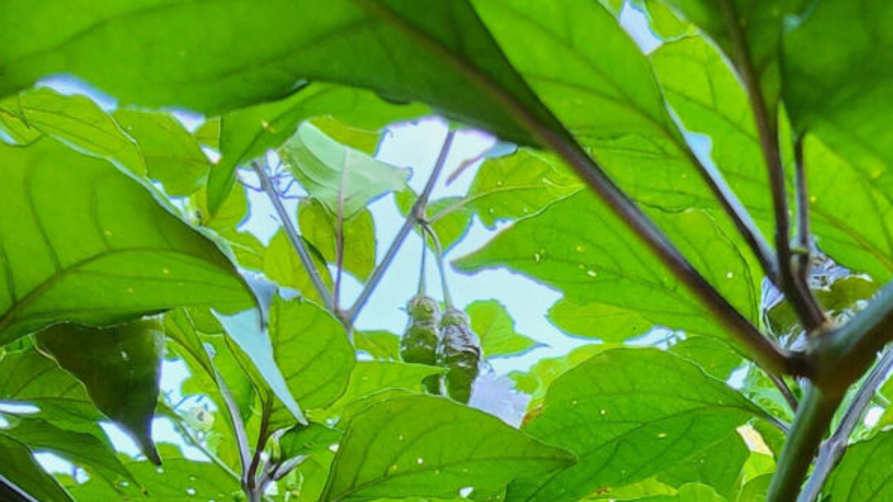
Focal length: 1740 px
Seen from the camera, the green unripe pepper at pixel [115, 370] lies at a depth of 36.9 cm.
